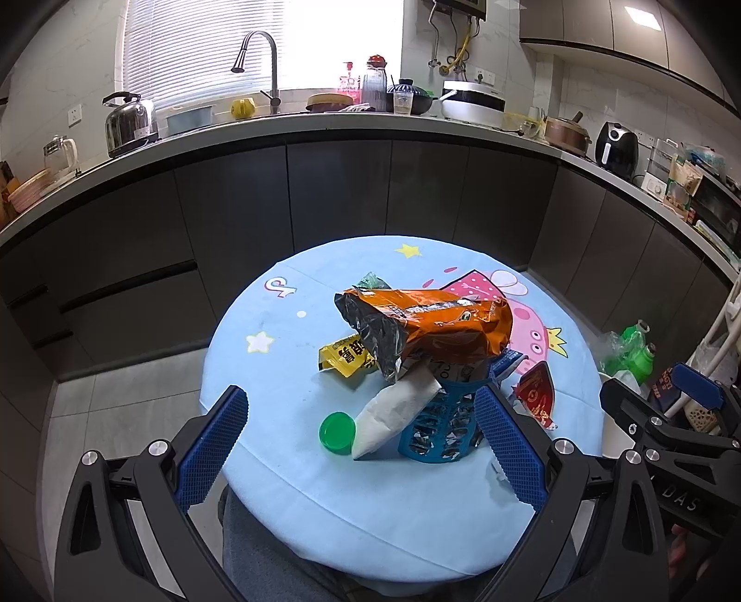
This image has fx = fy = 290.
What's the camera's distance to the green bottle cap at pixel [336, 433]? 25.6 centimetres
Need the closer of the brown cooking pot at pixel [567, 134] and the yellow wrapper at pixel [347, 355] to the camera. The yellow wrapper
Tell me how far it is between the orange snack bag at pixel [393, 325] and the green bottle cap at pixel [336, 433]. 13.8 centimetres
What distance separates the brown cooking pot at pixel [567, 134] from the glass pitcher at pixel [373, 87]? 108.5 centimetres
